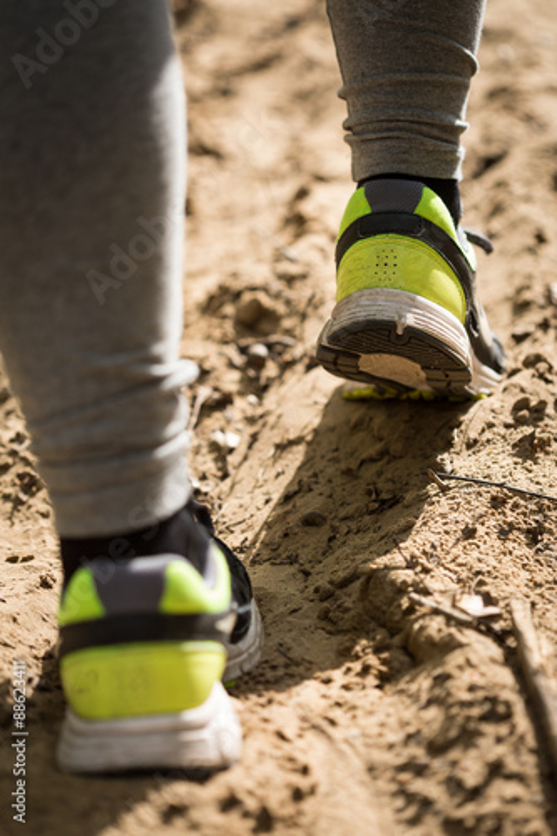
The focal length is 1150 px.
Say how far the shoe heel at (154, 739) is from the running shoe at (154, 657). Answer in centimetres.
3.6cm
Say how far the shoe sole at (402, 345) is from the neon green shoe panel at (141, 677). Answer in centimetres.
25.5cm
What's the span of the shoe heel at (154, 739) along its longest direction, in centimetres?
8.0cm
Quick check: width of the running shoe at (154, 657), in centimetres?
8.3cm
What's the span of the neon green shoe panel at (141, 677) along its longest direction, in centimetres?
7.0cm
